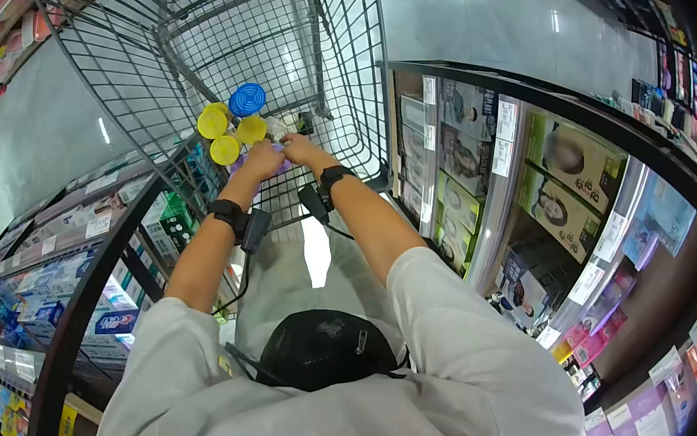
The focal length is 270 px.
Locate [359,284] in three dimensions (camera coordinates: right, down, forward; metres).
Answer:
(0.026, 0.153, 0.608)

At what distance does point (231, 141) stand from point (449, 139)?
0.599 metres

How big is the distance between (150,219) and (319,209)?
1.739 feet

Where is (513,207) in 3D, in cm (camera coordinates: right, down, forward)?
(41.3, -2.8, 58.4)

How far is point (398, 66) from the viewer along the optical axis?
90.4 centimetres

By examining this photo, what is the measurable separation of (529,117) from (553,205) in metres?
0.190

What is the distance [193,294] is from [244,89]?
0.426 m

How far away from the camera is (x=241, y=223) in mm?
397

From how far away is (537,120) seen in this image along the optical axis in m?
0.431

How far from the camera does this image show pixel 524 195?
0.540m

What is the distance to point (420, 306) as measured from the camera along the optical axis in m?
0.255

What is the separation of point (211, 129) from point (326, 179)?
0.987 feet

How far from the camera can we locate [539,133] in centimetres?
43.8

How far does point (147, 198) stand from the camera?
406 mm

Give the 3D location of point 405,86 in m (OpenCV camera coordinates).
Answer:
(0.229, -0.506, 0.945)

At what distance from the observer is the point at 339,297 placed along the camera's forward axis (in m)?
0.533

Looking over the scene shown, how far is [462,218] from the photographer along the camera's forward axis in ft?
2.538

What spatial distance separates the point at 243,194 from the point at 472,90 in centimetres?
56.8
